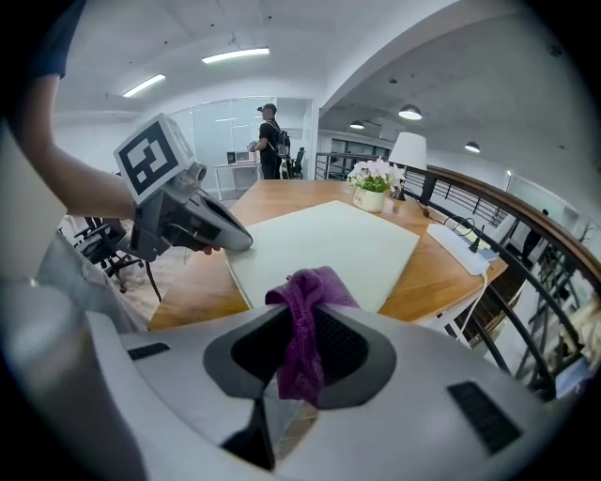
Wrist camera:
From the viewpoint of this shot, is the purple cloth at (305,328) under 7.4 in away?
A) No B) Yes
B)
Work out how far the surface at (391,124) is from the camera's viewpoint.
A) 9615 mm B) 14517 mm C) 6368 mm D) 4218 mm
D)
